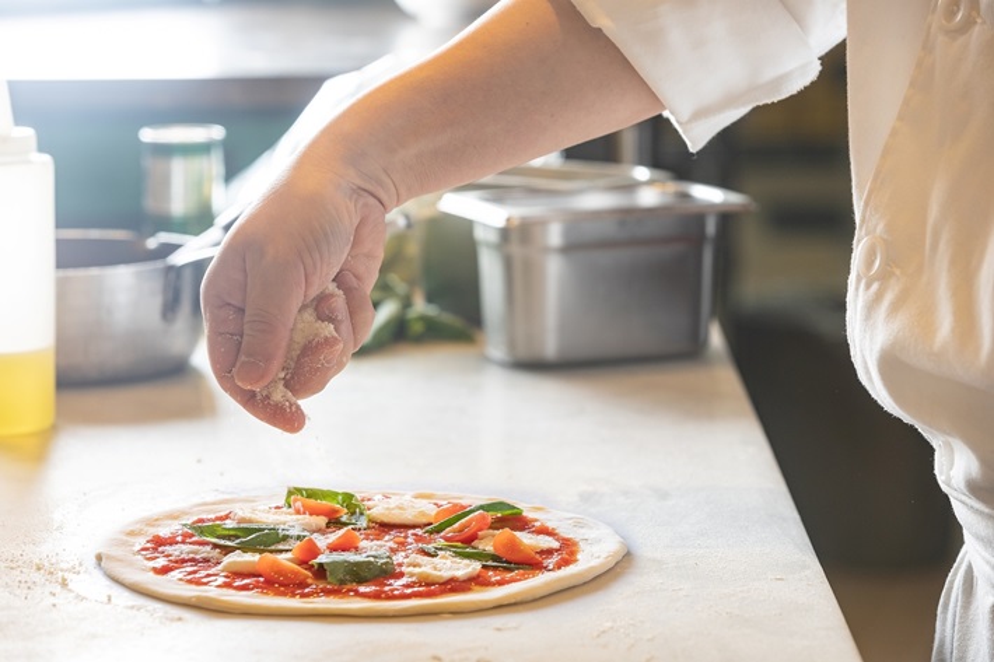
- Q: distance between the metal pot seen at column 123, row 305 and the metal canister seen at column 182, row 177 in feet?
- 1.0 feet.
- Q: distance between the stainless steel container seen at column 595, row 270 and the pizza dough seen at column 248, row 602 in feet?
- 1.8 feet.
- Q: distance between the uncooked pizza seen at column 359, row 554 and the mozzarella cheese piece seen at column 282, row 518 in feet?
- 0.3 feet.
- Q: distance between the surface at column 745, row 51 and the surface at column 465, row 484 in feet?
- 1.1 feet.
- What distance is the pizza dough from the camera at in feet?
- 3.8 feet.
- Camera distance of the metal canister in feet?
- 6.0 feet.
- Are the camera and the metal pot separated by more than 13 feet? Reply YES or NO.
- NO.
